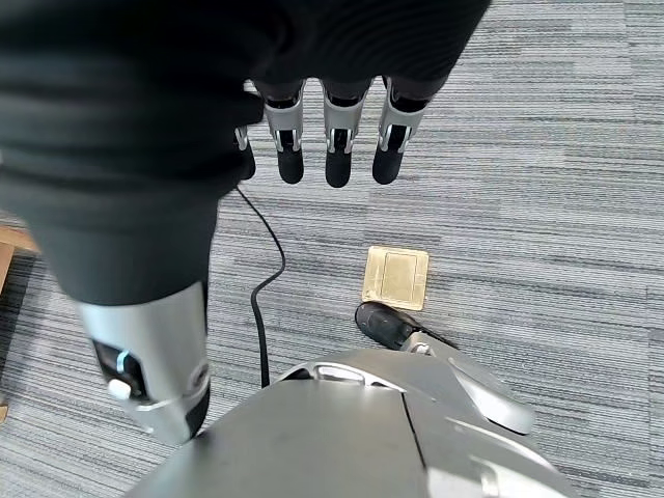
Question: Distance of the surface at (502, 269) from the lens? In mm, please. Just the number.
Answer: 580

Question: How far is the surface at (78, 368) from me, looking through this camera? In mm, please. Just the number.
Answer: 720

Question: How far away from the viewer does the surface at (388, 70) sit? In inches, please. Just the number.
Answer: 3.0

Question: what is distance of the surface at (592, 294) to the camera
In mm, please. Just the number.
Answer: 548

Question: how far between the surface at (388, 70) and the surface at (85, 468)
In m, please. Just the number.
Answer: 0.888

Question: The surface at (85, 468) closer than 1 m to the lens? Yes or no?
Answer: Yes.

